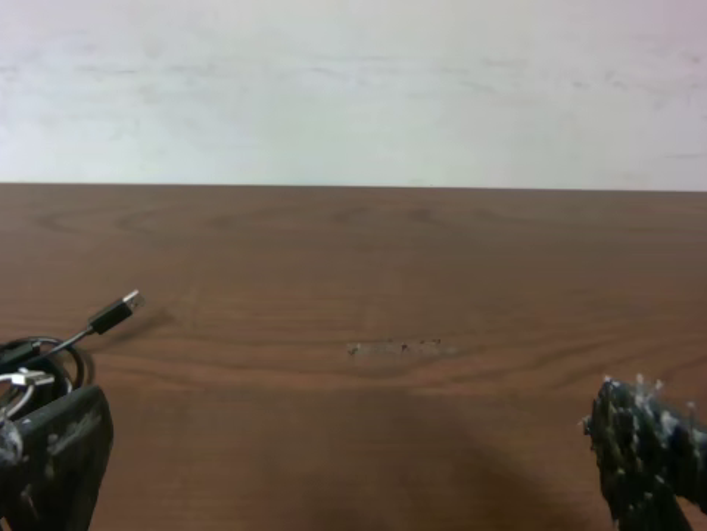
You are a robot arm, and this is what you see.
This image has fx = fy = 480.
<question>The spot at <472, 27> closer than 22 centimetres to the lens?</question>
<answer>no</answer>
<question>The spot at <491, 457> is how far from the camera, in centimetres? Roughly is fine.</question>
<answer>roughly 28 centimetres</answer>
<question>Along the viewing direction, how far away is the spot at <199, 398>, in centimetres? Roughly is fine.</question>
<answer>roughly 31 centimetres</answer>
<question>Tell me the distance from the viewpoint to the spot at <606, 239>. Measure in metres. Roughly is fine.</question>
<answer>roughly 0.50 metres</answer>
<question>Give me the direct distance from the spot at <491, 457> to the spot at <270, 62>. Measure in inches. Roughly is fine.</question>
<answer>roughly 18 inches</answer>
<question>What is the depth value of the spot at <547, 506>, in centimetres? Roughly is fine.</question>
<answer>roughly 25 centimetres</answer>
